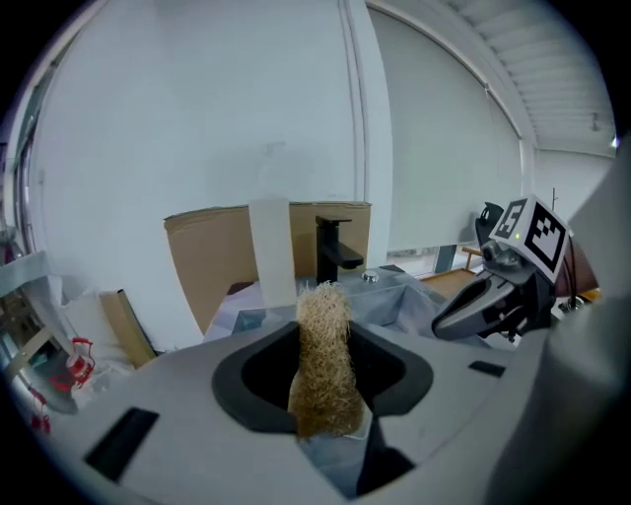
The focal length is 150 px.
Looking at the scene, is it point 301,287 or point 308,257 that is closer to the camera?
point 301,287

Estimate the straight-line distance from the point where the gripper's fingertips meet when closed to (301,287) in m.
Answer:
0.26

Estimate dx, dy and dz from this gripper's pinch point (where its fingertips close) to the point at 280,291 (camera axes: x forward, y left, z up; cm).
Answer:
(17.2, 8.3, -2.8)

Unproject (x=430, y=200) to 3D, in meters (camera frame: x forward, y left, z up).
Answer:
(0.731, -0.658, 0.292)

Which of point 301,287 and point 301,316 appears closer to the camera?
point 301,316

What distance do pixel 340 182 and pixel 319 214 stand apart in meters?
0.12

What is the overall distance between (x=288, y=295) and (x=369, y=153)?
0.45 meters

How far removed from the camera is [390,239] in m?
0.73

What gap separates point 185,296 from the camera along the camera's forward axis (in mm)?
383

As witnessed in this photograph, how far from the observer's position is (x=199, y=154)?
30.6 cm

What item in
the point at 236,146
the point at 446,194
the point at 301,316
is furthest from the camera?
the point at 446,194

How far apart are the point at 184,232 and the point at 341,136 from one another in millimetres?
530

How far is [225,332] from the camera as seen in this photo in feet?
0.70

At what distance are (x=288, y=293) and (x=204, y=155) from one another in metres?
0.43

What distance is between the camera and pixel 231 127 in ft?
1.00

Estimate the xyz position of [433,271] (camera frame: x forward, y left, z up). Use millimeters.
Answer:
(1127, -1022, -192)

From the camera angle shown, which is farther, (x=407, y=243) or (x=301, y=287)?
(x=407, y=243)

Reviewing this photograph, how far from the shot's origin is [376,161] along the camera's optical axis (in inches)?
15.63

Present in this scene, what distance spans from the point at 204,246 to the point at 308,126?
44.7 cm

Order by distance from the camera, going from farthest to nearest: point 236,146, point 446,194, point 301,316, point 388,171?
point 446,194, point 388,171, point 236,146, point 301,316

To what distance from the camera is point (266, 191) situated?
0.38 meters

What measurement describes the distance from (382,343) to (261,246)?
0.23 m

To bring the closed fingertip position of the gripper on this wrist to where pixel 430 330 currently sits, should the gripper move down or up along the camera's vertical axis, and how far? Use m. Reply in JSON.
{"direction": "down", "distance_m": 0.135}

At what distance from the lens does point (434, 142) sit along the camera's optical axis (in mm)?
627

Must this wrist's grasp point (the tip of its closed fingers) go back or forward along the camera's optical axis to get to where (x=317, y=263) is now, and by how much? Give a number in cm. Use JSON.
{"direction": "forward", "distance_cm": 24.1}

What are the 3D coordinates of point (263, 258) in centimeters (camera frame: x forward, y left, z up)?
(25.5, 9.7, -1.5)

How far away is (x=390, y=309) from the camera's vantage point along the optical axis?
1.219 feet
